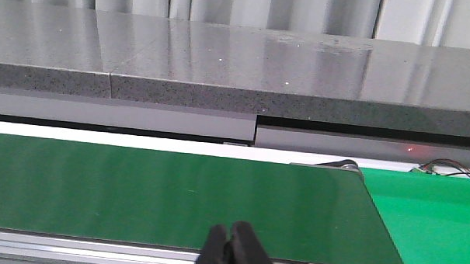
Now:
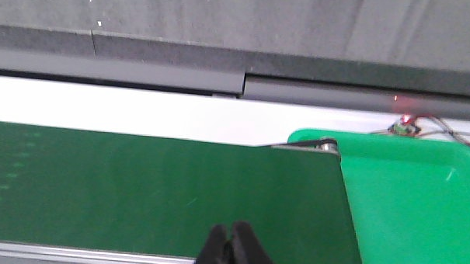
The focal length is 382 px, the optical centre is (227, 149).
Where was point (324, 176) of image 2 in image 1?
[348, 189]
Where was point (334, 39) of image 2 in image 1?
[343, 88]
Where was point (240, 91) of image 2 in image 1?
[251, 139]
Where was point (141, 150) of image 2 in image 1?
[150, 161]
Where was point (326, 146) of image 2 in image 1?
[346, 166]
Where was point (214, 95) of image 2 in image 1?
[225, 143]
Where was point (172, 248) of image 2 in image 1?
[181, 243]
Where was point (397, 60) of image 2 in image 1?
[408, 102]
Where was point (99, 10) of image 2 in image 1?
[118, 61]
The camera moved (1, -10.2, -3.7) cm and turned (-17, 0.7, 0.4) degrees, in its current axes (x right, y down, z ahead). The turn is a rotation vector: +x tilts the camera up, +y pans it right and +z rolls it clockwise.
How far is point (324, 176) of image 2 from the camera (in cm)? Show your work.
Same point in image 1: (348, 189)
Lens distortion: small
Corrected for the turn = (348, 189) rotated by (17, -0.7, -0.4) degrees = (344, 74)
Disparity in y = 74 - 176 = -102 px
Pixels from centre = 74 - 149 = -75 px
Depth = (focal length × move down - pixels from centre × move ahead) / disparity = (382 × (-10.2) - (-75) × (-3.7)) / (-102) = (-3896.4 - 277.5) / (-102) = -4173.9 / (-102) = 40.9 cm
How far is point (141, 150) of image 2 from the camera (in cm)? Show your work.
Same point in image 1: (150, 161)
Lens distortion: small
Corrected for the turn = (150, 161) rotated by (17, -0.7, -0.4) degrees = (142, 46)
Disparity in y = 46 - 150 = -104 px
Pixels from centre = 46 - 149 = -103 px
Depth = (focal length × move down - pixels from centre × move ahead) / disparity = (382 × (-10.2) - (-103) × (-3.7)) / (-104) = (-3896.4 - 381.1) / (-104) = -4277.5 / (-104) = 41.1 cm
